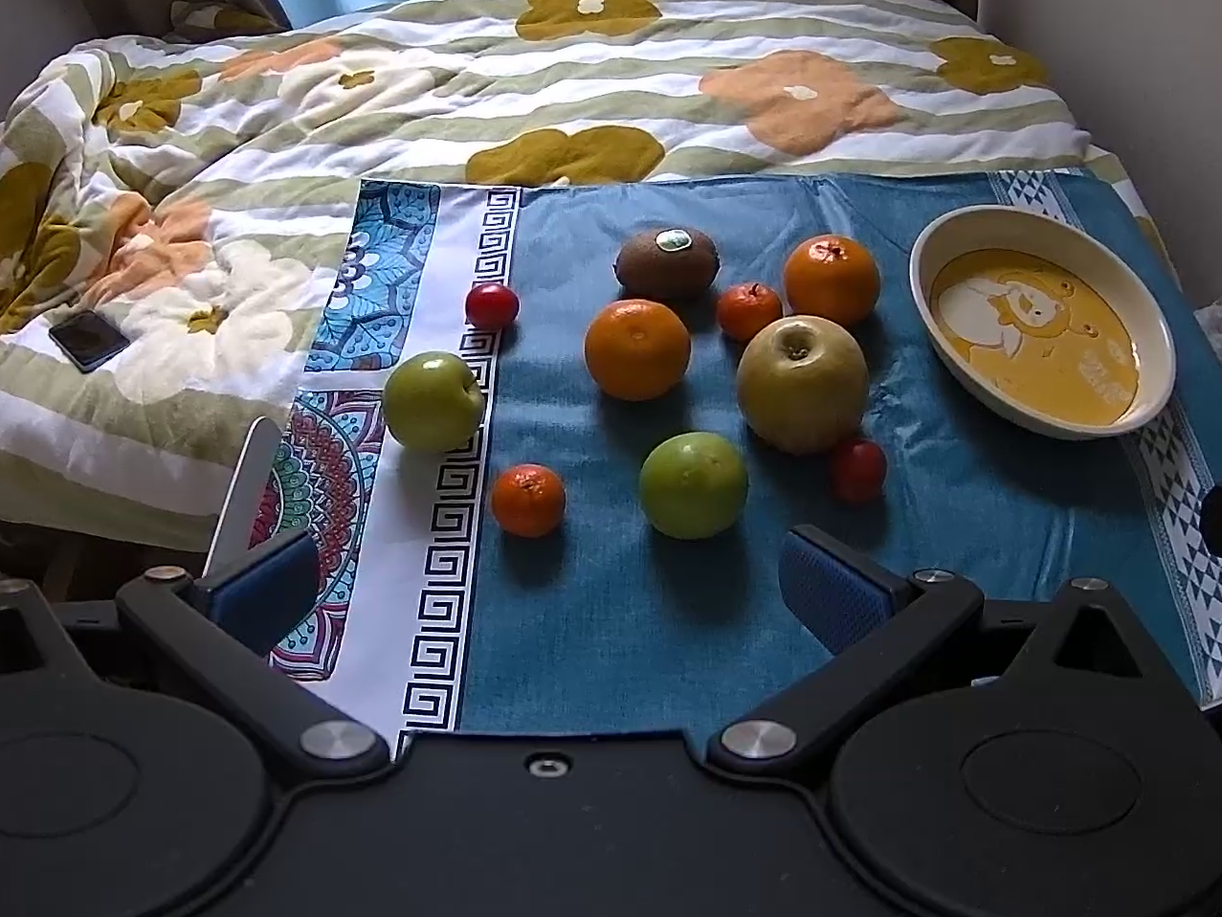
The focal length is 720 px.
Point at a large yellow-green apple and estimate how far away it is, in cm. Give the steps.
Location: (803, 385)
Edges: (802, 315), (802, 456)
Size in pixels = 456 - 315 = 141 px
Physical size ≈ 7.3 cm
Depth = focal length * physical size / size in pixels = 720 * 7.3 / 141 = 37.3 cm
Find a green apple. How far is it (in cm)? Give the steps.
Location: (693, 485)
Edges: (638, 486), (747, 486)
Size in pixels = 747 - 638 = 109 px
Physical size ≈ 5.3 cm
Depth = focal length * physical size / size in pixels = 720 * 5.3 / 109 = 35.0 cm
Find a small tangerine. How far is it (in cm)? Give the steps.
Location: (528, 500)
Edges: (490, 501), (566, 501)
Size in pixels = 566 - 490 = 76 px
Physical size ≈ 3.8 cm
Depth = focal length * physical size / size in pixels = 720 * 3.8 / 76 = 36.0 cm
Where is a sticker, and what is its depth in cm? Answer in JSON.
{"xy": [673, 240], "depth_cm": 44.4}
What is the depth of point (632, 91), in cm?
100.2
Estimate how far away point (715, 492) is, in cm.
32.8
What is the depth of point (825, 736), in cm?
6.2
